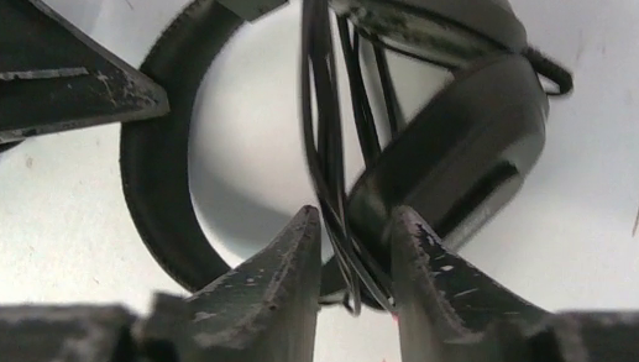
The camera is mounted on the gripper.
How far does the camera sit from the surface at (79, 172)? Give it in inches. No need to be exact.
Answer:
12 inches or so.
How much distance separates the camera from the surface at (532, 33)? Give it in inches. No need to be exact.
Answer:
Looks like 9 inches.
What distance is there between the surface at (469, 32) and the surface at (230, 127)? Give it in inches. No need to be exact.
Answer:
Straight line: 6 inches.
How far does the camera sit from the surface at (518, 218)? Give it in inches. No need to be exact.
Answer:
Somewhere near 9 inches.
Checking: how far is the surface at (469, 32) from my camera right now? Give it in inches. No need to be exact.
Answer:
The depth is 7 inches.
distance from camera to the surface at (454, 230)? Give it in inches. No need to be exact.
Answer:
Around 7 inches.
